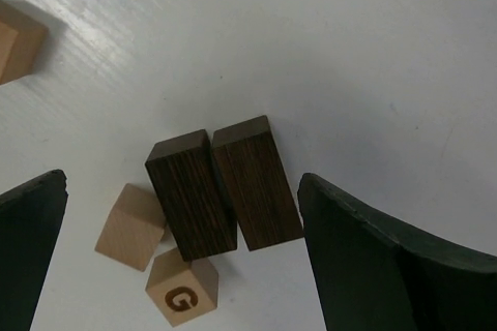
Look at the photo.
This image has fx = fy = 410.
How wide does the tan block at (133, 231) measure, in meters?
Approximately 0.030 meters.
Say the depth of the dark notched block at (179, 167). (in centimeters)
Approximately 19.7 centimeters.
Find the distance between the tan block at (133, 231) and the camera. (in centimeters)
Approximately 21.1 centimeters.
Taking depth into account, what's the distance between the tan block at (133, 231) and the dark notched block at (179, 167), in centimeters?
Approximately 4.5 centimeters.
